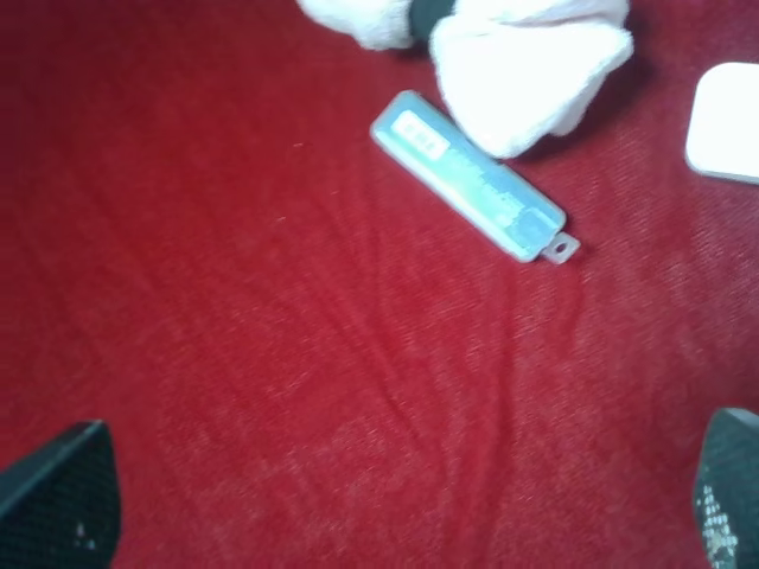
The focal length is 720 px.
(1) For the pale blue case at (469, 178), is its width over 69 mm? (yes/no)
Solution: no
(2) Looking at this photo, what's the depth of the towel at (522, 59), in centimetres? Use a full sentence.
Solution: The range from the camera to the towel at (522, 59) is 37 cm.
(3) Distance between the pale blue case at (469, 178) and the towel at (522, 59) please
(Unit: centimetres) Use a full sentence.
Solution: From the pale blue case at (469, 178) to the towel at (522, 59) it is 8 cm.
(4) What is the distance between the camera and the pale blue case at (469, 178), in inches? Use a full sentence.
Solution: The pale blue case at (469, 178) has a depth from the camera of 17 in.
